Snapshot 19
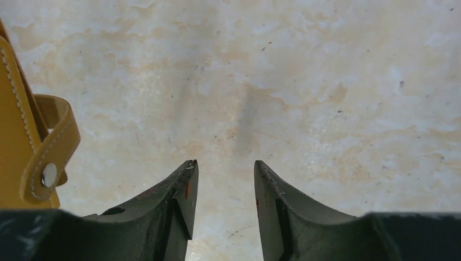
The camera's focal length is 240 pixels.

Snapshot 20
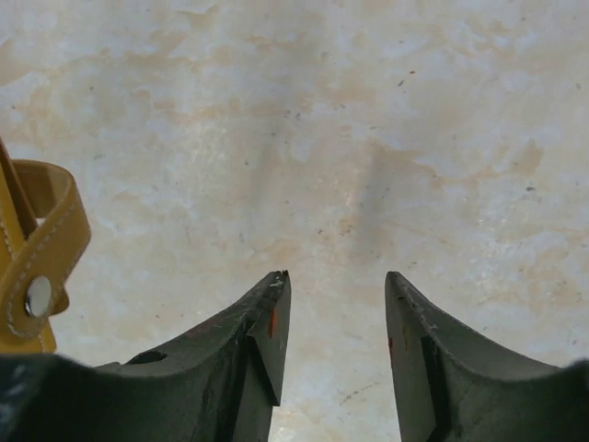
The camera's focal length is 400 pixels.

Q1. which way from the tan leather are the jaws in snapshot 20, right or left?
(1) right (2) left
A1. 1

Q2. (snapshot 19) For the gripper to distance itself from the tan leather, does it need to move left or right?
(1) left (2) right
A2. 2

